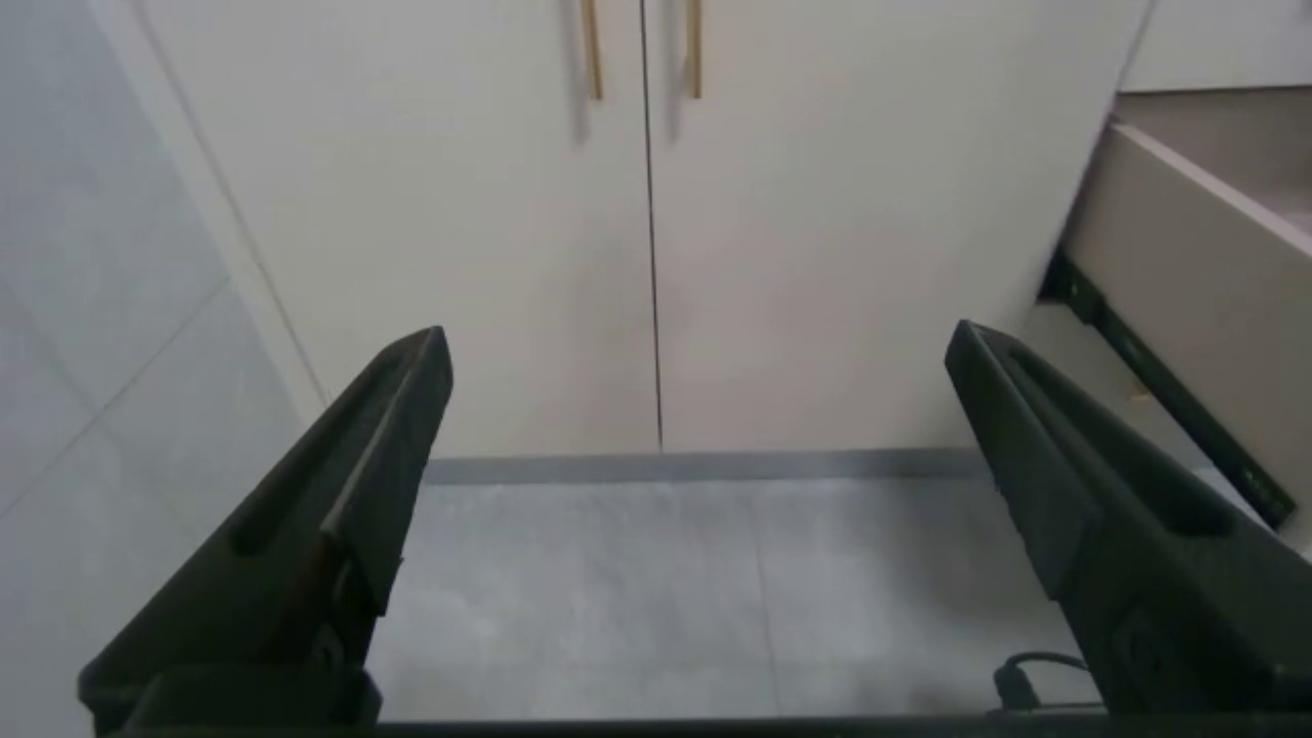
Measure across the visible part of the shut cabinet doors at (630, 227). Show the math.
Real span ≈ 80.8 cm
Edges: (244, 227), (1058, 227)
Apparent span = 1058 - 244 = 814 px
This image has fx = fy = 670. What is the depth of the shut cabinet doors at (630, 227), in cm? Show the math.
Distance = focal length * real span / apparent span = 670 * 80.8 / 814 = 66.5 cm
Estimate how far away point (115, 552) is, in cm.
52.7
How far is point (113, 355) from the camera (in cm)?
53.0
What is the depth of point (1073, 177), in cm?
62.0
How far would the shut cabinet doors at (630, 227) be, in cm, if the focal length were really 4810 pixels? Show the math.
Distance = focal length * real span / apparent span = 4810 * 80.8 / 814 = 477.5 cm
